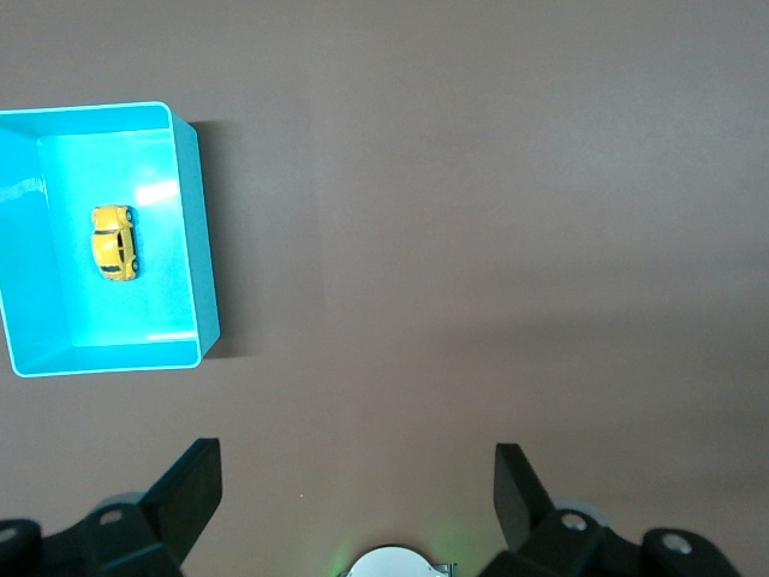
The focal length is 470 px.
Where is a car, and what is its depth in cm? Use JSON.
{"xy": [113, 242], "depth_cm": 62.2}
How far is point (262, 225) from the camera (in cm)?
65.5
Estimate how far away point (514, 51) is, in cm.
62.0
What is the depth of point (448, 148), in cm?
64.0
